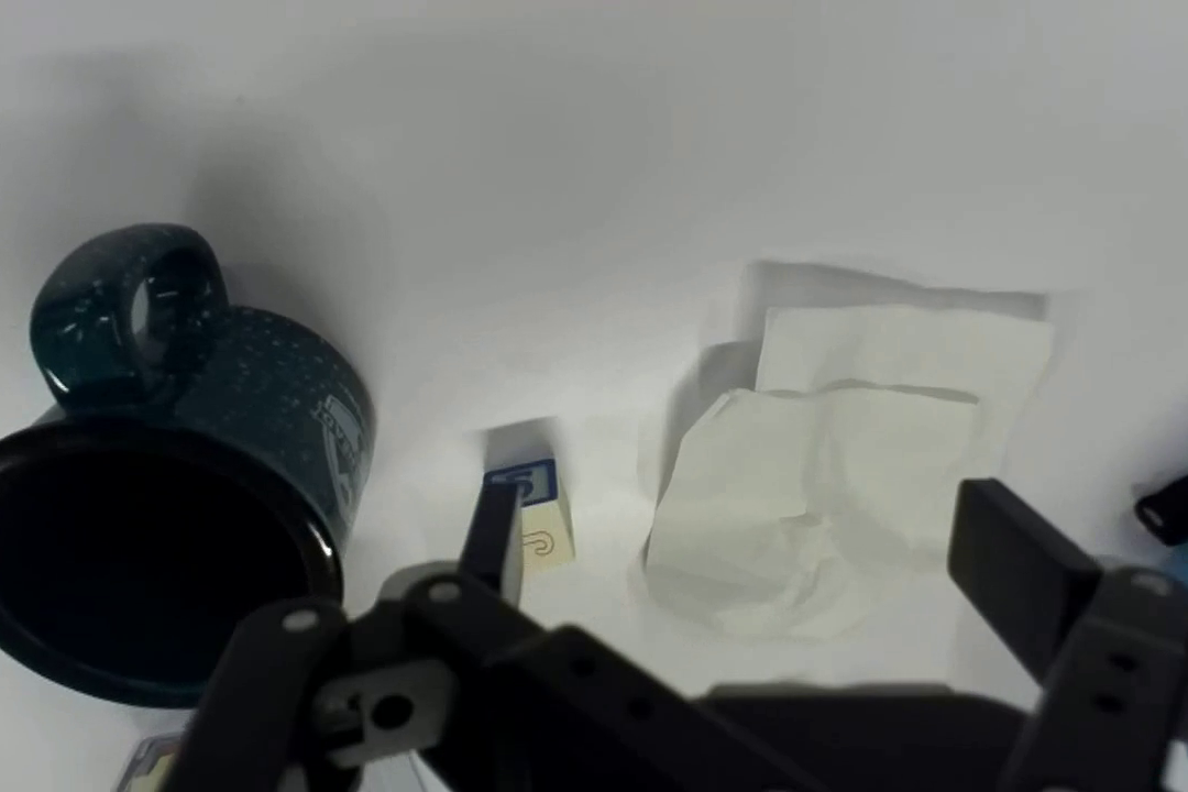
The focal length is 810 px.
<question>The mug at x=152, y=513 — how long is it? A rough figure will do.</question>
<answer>13 cm</answer>
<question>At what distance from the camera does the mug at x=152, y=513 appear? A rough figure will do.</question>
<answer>28 cm</answer>
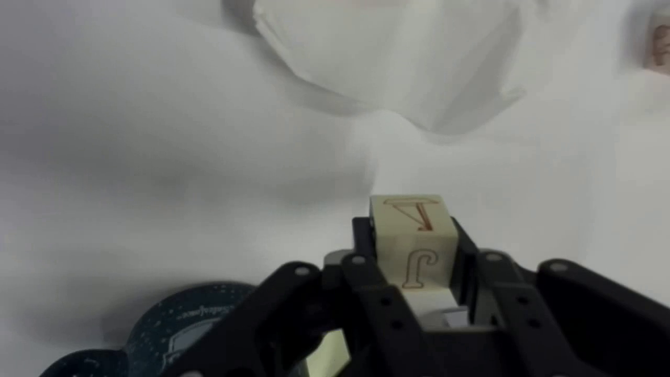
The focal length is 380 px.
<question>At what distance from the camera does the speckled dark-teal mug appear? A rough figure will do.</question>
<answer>18 cm</answer>
